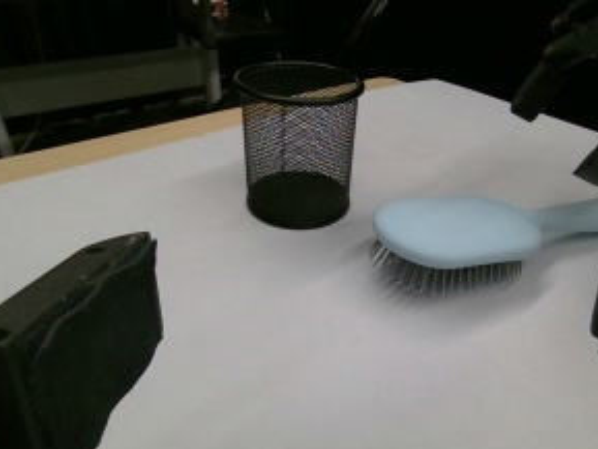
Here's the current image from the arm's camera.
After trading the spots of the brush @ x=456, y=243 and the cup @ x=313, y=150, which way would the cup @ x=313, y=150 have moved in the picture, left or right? Right.
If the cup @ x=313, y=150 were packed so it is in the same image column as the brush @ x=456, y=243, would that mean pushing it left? No.
